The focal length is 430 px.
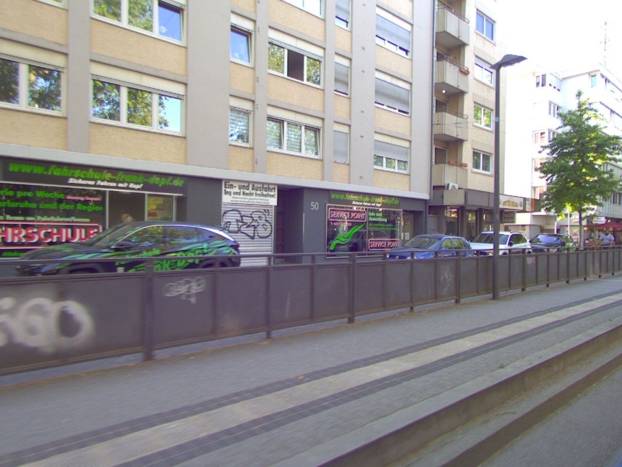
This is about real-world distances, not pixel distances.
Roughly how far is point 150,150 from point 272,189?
482cm

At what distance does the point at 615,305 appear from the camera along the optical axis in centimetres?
730

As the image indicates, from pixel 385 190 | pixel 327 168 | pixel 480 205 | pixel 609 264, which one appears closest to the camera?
pixel 609 264

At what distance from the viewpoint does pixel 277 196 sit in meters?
18.6

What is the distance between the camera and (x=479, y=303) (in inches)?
298

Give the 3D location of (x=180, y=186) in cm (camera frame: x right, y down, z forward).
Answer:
(-423, -146, 1380)

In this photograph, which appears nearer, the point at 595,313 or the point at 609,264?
the point at 595,313

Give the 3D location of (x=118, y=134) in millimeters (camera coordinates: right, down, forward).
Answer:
(-5596, -2776, 12384)

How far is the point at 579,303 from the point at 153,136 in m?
11.6

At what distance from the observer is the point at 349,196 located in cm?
1913

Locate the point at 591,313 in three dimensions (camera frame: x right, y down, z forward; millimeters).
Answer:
(4144, 1138, 6540)

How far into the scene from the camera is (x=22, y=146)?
1065 centimetres

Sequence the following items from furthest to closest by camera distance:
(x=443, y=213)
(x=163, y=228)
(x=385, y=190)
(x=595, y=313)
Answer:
1. (x=443, y=213)
2. (x=385, y=190)
3. (x=163, y=228)
4. (x=595, y=313)

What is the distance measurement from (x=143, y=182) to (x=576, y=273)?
1263 centimetres

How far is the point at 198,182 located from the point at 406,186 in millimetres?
11368

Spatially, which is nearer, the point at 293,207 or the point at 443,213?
the point at 293,207

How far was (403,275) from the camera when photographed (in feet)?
22.2

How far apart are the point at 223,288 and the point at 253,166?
1137 centimetres

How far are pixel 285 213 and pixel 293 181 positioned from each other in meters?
1.86

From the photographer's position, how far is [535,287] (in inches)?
397

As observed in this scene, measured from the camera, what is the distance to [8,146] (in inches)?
411

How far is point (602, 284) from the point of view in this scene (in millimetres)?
10814

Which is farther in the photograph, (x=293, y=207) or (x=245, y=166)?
(x=293, y=207)
